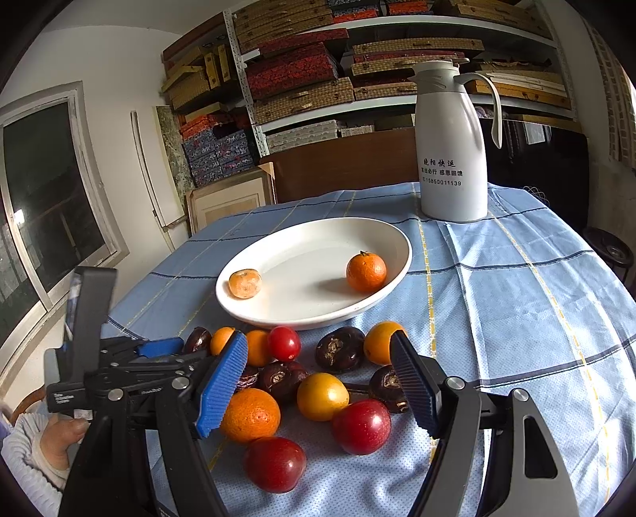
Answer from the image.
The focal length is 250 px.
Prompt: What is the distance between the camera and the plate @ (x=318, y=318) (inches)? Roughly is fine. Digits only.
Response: 8

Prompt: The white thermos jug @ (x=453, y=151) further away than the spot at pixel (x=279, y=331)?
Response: Yes

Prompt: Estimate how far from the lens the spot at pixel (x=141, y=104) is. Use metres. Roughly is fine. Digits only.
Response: 0.96

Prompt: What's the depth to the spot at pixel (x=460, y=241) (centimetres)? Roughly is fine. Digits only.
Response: 33

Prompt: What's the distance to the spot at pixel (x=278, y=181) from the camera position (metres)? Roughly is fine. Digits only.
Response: 1.28

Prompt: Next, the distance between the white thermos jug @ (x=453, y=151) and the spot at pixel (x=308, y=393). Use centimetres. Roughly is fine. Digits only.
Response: 40

